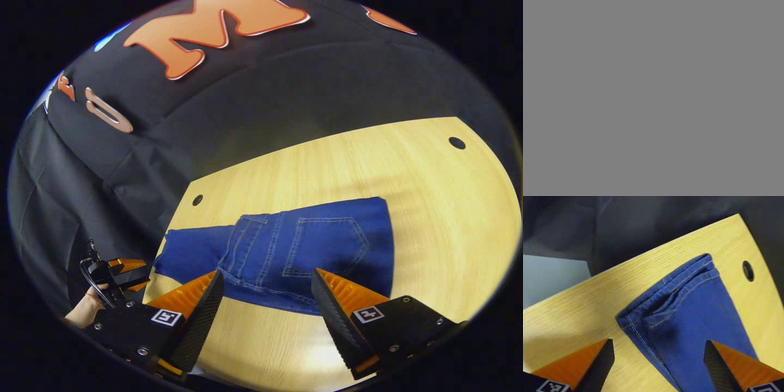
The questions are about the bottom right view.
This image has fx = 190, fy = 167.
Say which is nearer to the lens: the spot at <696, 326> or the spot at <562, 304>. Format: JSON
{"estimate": "spot at <562, 304>"}
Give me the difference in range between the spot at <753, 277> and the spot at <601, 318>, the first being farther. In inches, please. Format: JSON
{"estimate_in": 8.6}
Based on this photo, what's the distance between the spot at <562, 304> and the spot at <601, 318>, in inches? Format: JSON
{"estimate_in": 1.6}
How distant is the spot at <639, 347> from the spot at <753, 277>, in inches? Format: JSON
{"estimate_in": 13.4}
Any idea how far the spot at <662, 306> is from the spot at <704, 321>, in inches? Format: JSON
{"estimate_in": 2.9}
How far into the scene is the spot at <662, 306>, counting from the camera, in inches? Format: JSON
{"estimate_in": 7.9}
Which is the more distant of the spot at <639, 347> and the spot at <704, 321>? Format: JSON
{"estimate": "spot at <704, 321>"}
